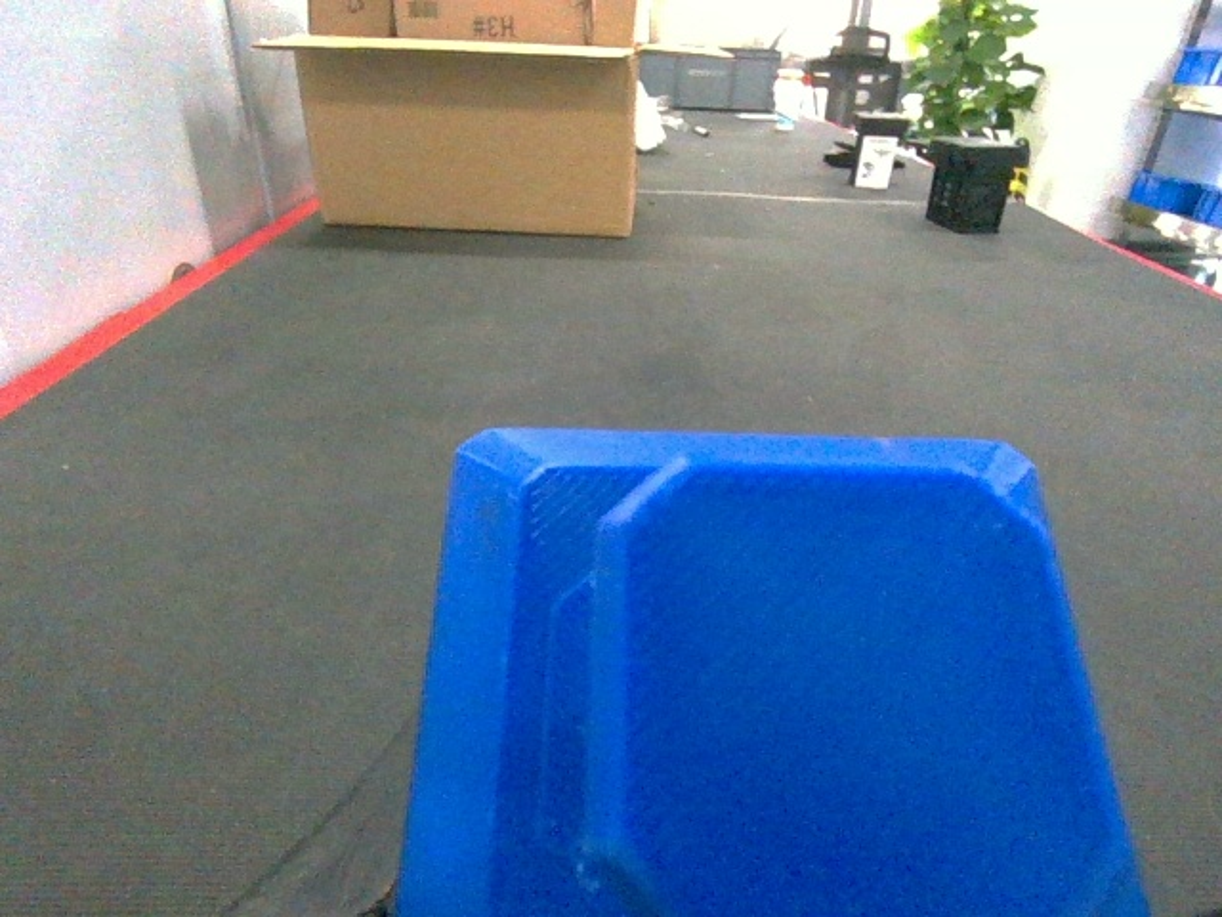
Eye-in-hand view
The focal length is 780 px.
Tell me how wide the black box at (974, 172) is. Use a full sentence.
The breadth of the black box at (974, 172) is about 0.12 metres.
Please report the distance between the lens and the black box at (974, 172). Use a full sentence.
From the viewpoint of this photo, the black box at (974, 172) is 1.22 metres away.
